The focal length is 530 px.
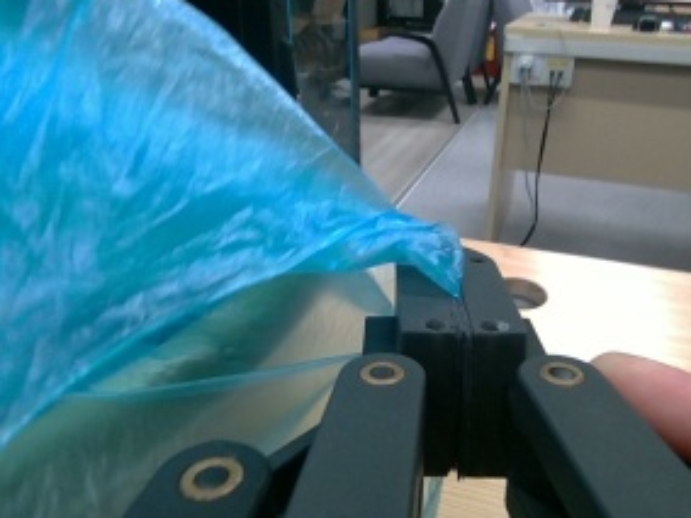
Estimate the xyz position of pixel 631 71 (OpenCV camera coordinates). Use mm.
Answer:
(765, -502, 1340)

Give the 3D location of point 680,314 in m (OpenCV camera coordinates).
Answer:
(0.270, 0.045, 0.401)

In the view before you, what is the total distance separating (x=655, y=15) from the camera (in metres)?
1.493

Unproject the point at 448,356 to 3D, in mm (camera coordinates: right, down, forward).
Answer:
(16, 15, 79)

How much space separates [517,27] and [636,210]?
1.106 meters

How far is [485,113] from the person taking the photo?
3.459 meters

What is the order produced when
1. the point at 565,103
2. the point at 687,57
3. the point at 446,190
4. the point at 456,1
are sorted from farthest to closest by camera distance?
the point at 456,1 → the point at 446,190 → the point at 565,103 → the point at 687,57

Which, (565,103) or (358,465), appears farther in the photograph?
(565,103)

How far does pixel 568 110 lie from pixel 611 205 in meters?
0.874

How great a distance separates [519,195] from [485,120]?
1230 millimetres

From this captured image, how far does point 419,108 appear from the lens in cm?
358.9

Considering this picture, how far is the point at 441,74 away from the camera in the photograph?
10.275ft

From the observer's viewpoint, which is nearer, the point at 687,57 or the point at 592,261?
the point at 592,261

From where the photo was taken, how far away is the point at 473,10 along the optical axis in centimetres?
317.1

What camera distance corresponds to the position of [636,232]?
193.6cm

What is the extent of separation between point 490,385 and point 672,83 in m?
1.573

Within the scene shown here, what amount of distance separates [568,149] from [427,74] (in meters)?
1.837

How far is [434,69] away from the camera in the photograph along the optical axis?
3.137 metres

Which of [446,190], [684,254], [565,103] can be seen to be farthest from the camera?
[446,190]

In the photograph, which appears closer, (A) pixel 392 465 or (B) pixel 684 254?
(A) pixel 392 465

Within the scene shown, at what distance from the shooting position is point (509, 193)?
6.094 feet

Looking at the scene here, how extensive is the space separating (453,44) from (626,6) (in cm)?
162.4

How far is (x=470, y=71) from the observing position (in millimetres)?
3593
